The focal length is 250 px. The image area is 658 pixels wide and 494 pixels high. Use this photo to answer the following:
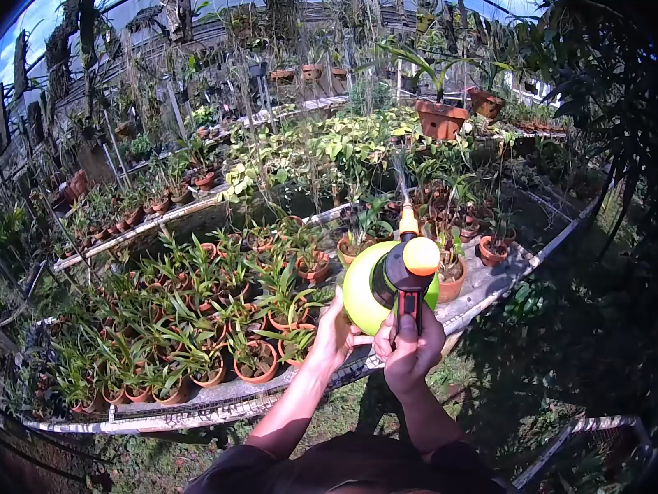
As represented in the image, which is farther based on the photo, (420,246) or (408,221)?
(408,221)

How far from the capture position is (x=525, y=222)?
4.566ft

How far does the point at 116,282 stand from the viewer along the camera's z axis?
93.6cm

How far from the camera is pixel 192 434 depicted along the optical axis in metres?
1.00

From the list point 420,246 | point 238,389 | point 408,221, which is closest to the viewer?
point 420,246

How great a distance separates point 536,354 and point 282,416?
5.705ft

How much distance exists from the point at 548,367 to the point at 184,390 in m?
1.99

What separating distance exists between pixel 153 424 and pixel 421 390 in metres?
0.90

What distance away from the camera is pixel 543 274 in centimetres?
114.1

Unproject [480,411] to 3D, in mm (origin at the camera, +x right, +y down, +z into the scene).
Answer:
(900, 952, 1051)

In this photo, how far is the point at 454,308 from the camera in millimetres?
872

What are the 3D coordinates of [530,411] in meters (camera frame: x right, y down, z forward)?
(1.223, 0.973, 0.894)

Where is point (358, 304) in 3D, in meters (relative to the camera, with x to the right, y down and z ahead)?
(0.039, 0.075, 0.326)

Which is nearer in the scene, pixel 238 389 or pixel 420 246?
pixel 420 246

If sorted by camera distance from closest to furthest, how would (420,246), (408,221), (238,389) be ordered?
1. (420,246)
2. (408,221)
3. (238,389)

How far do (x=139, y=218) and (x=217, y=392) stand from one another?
4.909 feet

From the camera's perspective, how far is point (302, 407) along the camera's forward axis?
361mm

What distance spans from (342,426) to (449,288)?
966 millimetres

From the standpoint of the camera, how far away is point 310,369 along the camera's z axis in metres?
0.37

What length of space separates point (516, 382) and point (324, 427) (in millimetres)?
1224

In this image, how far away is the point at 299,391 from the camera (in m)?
0.37

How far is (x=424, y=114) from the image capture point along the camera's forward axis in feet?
2.08
